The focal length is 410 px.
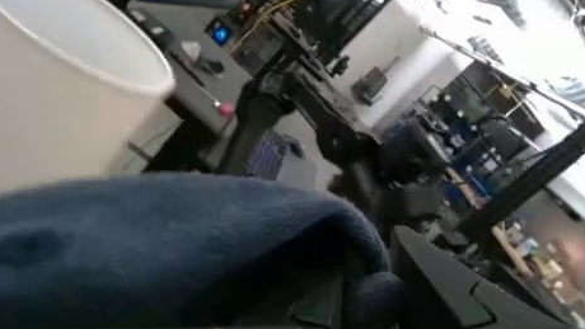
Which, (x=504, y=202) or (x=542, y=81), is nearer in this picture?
(x=504, y=202)

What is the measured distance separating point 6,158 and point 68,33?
113mm

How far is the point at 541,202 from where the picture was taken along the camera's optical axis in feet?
15.715

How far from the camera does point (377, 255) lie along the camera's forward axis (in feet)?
0.296

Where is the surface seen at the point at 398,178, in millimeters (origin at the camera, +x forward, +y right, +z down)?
(485, 128, 17)

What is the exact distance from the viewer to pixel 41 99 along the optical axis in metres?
0.280

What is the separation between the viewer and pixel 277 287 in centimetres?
7.2

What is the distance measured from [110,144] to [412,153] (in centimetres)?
31.3

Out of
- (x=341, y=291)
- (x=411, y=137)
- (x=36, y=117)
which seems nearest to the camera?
(x=341, y=291)

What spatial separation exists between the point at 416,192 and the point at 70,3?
1.187 ft

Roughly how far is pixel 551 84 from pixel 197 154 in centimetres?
479.5

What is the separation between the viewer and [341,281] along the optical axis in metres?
0.076

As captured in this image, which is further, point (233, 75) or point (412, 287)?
point (233, 75)

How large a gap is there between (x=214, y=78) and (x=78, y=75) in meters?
1.101

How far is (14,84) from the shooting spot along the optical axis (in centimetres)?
27.1

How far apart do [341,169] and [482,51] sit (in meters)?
5.134

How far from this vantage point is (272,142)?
4.783 ft

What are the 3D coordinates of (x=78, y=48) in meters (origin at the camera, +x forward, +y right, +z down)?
(0.355, -0.176, -0.096)

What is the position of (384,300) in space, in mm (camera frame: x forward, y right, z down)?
(87, 20, 29)

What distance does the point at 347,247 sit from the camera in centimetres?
8.8

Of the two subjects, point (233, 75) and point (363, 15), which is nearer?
point (233, 75)

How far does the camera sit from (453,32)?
5.020 meters

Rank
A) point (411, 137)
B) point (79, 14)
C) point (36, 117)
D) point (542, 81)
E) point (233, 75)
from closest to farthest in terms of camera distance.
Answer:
point (36, 117), point (79, 14), point (411, 137), point (233, 75), point (542, 81)
